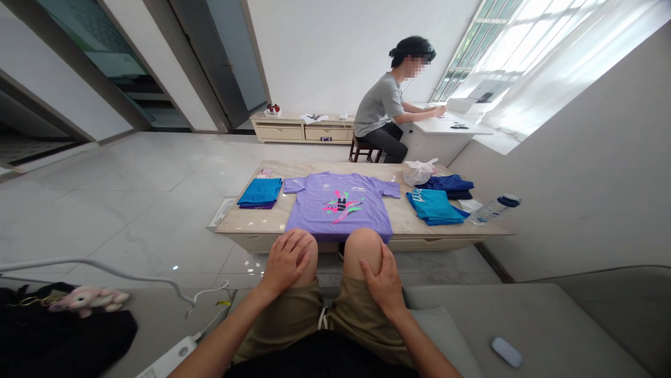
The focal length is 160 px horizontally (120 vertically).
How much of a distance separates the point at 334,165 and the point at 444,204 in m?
0.722

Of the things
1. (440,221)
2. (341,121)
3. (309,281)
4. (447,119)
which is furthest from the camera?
(341,121)

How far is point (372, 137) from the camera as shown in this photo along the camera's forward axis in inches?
56.21

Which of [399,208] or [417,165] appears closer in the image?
[399,208]

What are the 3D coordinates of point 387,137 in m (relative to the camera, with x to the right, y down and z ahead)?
(0.469, -0.590, 1.390)

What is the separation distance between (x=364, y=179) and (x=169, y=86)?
3152mm

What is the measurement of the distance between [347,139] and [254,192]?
73.24 inches

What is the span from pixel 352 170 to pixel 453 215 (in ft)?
2.163

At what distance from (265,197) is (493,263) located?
1504 millimetres

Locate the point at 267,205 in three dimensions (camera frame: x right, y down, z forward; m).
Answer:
(-0.318, 0.102, 0.802)

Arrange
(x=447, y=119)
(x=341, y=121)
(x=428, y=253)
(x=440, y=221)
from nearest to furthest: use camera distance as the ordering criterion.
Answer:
(x=440, y=221)
(x=428, y=253)
(x=447, y=119)
(x=341, y=121)

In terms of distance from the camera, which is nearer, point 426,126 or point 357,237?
point 357,237

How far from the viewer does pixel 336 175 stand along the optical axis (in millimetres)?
1037

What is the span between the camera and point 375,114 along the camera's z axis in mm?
1360

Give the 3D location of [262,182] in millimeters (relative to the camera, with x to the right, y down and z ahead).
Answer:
(-402, -53, 928)

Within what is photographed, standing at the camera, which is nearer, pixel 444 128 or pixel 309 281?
pixel 309 281

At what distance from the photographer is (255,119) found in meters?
2.049

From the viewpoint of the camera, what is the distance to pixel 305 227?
0.706 m

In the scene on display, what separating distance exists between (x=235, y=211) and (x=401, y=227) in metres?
0.779

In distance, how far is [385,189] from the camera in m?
0.938

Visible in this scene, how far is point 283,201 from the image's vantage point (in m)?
0.841

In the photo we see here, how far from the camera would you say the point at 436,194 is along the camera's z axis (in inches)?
33.74

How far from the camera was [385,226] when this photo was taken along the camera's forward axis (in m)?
0.726
